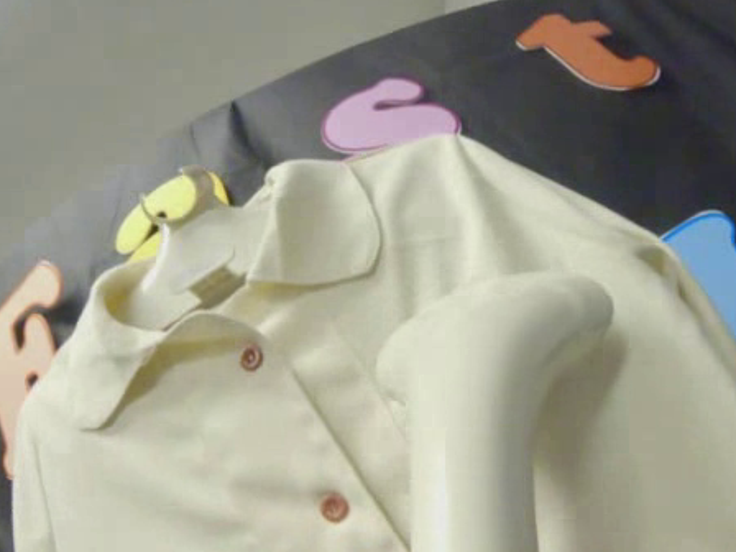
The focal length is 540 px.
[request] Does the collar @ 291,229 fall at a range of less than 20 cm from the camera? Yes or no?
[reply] No.
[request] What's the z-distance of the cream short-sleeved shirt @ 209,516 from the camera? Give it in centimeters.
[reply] 22.8 cm.
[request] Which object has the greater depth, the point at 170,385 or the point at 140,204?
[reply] I think the point at 140,204.
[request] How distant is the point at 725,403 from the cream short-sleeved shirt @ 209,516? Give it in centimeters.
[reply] Close to 24.7 cm.
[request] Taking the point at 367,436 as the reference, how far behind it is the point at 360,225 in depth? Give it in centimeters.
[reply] 7.8 cm.
